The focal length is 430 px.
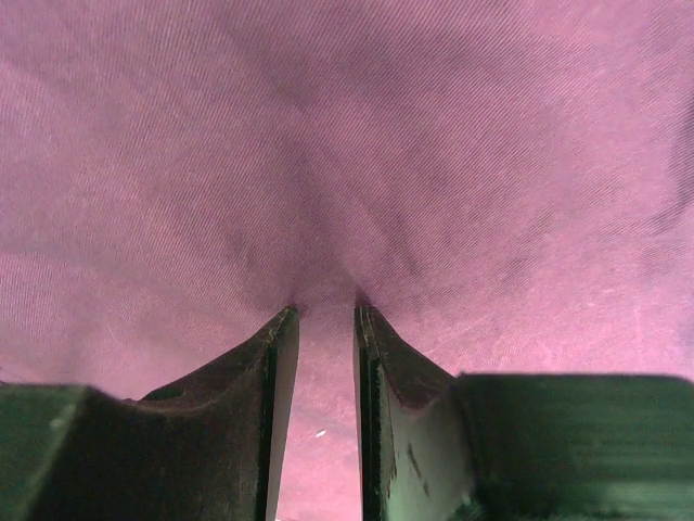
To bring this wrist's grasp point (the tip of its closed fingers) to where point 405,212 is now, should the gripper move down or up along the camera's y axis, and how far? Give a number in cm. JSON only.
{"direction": "up", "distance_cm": 3.2}

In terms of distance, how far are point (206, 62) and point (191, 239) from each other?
5.5cm

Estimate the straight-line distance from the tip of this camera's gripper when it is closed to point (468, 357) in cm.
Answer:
6.1

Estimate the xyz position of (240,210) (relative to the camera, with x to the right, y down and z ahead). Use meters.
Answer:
(-0.031, -0.016, 0.124)

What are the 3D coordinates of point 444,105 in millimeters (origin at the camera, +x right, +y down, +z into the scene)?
(23, -37, 100)

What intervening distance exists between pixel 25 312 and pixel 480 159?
17.2cm

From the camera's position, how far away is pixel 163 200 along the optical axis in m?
0.123

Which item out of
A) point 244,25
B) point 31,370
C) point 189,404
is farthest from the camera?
point 31,370

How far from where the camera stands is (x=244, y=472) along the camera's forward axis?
0.067 meters

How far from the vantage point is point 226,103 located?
103 millimetres

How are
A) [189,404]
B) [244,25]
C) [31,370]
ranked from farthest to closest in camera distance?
[31,370]
[244,25]
[189,404]

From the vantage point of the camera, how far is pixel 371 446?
0.090 m

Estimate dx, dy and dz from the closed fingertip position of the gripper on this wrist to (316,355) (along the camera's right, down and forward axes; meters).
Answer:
(-0.005, 0.019, 0.021)

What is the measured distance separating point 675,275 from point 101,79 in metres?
0.171

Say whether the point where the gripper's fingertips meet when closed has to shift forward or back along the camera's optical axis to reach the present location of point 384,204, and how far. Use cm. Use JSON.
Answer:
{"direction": "back", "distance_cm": 2.9}

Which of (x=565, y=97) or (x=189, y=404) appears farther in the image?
(x=565, y=97)

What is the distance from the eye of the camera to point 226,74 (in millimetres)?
98

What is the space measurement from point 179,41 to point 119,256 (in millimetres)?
75

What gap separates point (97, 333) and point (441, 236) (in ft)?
0.455

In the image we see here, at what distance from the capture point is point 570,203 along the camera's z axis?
0.117m

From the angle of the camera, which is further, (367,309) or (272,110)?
(367,309)

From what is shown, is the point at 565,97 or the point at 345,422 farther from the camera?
the point at 345,422

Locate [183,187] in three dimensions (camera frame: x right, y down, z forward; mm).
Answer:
(-46, -22, 120)

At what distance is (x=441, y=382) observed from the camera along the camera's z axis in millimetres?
78

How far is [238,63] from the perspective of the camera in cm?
9.6

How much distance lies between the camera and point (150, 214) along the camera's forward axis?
0.415 feet

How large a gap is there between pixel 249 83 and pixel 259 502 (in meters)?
0.090
